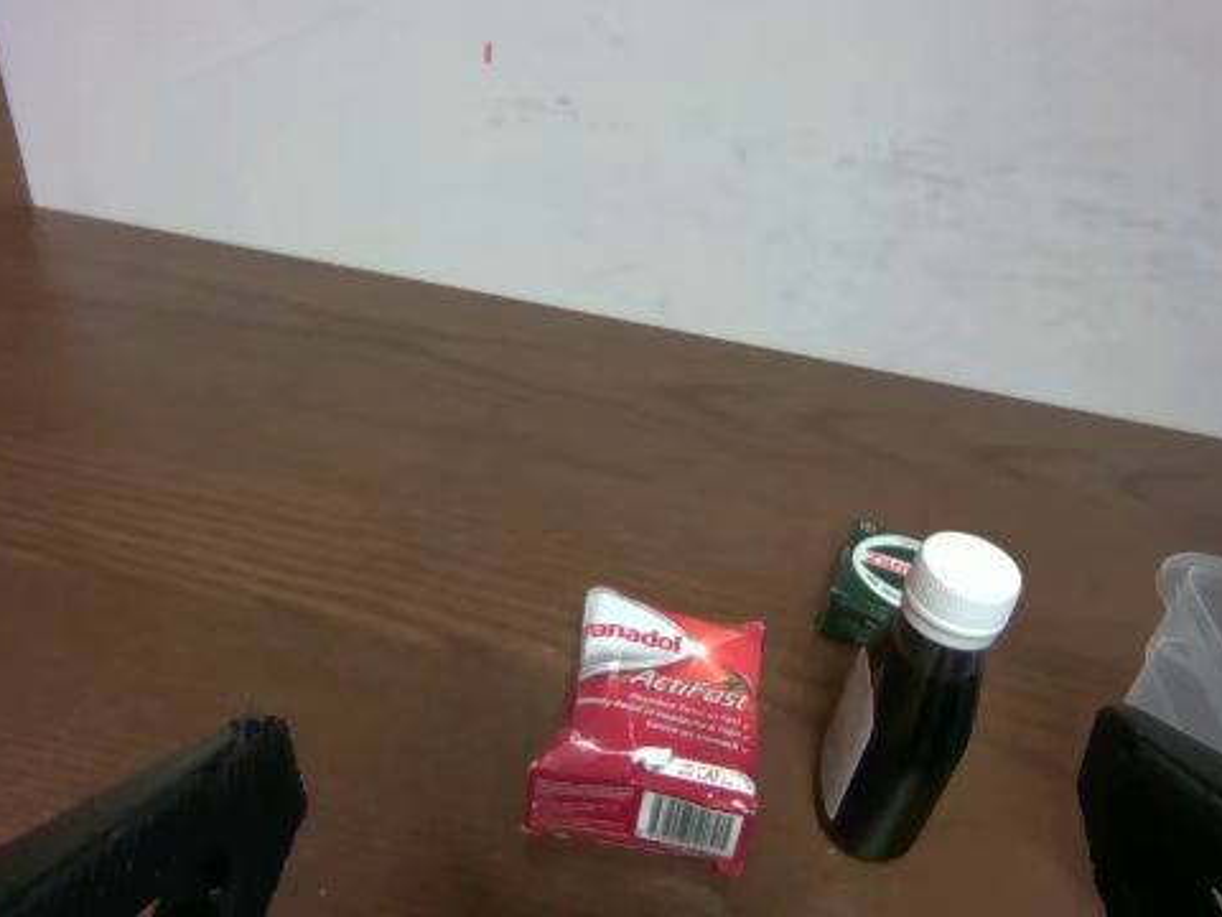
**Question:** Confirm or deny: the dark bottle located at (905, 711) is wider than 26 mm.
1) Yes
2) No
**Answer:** 1

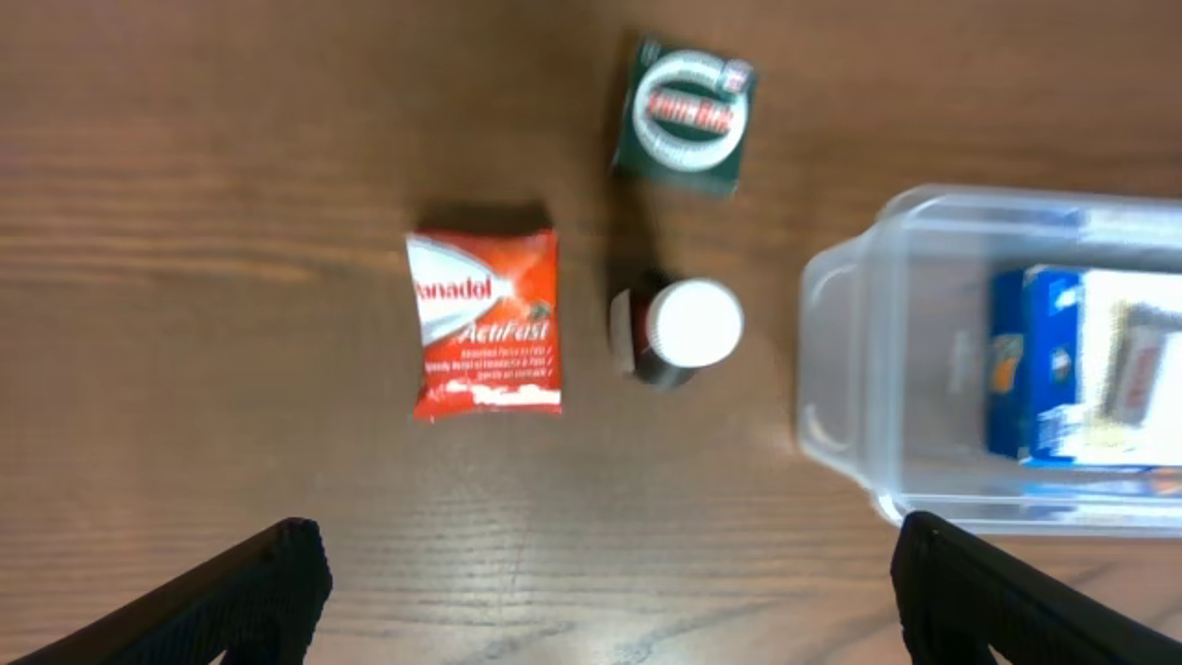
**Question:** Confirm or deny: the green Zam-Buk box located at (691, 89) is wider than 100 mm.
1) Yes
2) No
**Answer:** 2

